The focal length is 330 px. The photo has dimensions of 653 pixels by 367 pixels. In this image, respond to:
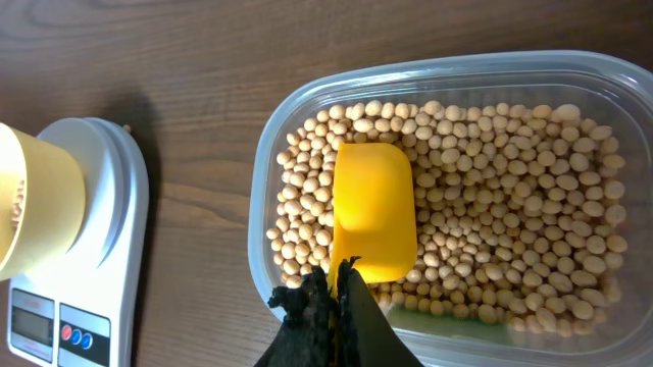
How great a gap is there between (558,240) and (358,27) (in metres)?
0.178

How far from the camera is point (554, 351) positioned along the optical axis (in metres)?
0.115

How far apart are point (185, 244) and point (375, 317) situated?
0.230 m

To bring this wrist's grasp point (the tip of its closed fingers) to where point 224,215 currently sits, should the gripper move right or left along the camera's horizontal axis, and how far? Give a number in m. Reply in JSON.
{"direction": "left", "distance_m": 0.074}

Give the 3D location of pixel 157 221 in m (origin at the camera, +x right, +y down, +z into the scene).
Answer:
(-0.139, 0.034, 0.278)

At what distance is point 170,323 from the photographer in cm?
25.8

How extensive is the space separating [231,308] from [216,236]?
54 mm

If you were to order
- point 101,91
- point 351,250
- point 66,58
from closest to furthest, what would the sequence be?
point 351,250
point 101,91
point 66,58

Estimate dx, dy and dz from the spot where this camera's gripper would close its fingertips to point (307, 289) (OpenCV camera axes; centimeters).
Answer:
(-0.4, -0.6, -0.6)

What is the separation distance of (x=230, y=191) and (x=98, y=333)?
0.156 meters

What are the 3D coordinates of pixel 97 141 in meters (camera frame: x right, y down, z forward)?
(-0.181, -0.032, 0.263)

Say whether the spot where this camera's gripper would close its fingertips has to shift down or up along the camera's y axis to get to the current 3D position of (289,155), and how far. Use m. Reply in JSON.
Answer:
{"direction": "up", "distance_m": 0.048}

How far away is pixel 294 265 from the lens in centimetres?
15.4

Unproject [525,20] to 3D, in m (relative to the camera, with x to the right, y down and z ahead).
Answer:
(0.117, -0.093, 0.189)

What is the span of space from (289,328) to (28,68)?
1.654ft

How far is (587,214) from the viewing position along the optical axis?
129mm

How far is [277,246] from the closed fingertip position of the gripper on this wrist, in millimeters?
64

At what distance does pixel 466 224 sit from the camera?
150 millimetres

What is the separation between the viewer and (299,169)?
16.3cm

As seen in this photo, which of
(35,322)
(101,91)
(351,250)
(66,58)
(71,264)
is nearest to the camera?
(351,250)

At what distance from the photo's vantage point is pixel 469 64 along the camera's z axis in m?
0.129

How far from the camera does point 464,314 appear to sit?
140 mm

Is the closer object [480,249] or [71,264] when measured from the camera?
[480,249]

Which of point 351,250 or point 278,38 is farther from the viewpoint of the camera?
point 278,38

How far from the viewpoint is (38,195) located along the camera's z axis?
0.217 metres

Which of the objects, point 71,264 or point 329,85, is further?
point 71,264

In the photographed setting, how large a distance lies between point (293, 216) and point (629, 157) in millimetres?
134
